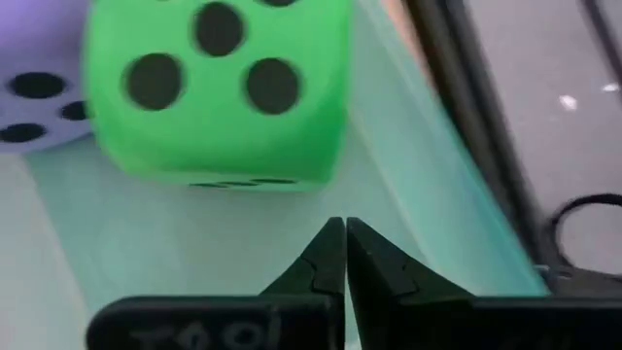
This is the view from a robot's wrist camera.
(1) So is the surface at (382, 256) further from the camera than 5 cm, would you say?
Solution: Yes.
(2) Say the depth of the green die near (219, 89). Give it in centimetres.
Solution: 8.5
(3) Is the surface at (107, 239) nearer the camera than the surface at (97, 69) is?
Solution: No.
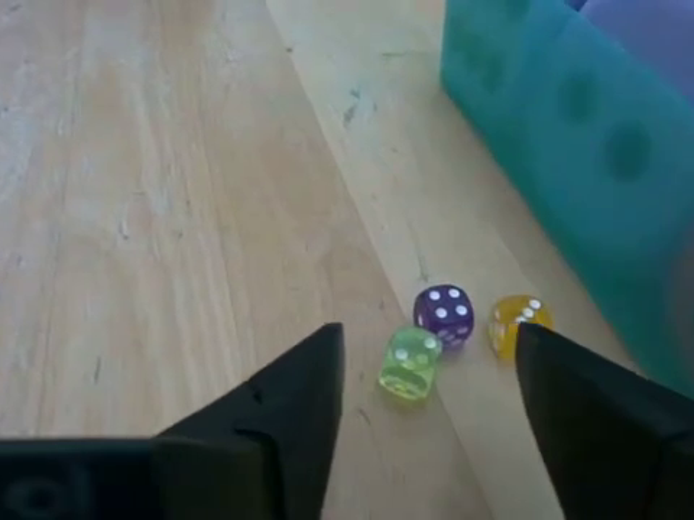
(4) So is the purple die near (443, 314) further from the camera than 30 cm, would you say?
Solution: No.
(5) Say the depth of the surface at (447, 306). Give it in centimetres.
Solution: 12.7
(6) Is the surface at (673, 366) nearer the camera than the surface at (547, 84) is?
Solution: Yes.
